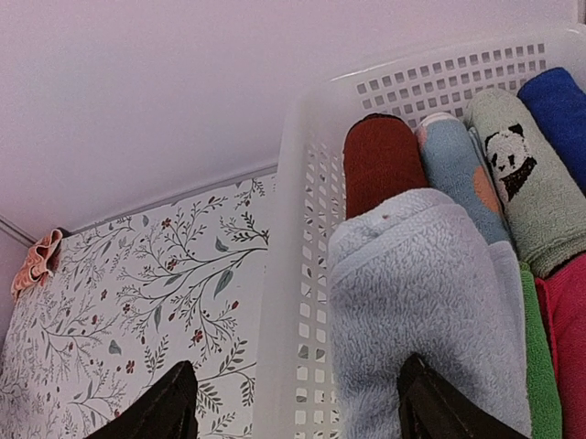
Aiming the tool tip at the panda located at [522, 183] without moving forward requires 5 inches right and 2 inches up.
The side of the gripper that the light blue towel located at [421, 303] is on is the right.
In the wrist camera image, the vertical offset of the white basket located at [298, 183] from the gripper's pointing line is 1 inch up.
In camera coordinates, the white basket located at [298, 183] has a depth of 7 inches.
